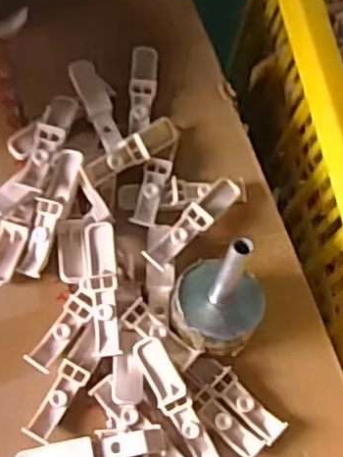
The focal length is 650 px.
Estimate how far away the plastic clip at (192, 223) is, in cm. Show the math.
Edges: (147, 262), (234, 182)
True size ≈ 9.0 cm
Size in the image = √((234 - 147)² + (262 - 182)²) = 118 px
Depth = focal length · true size / size in the image = 650 · 9.0 / 118 = 49.6 cm
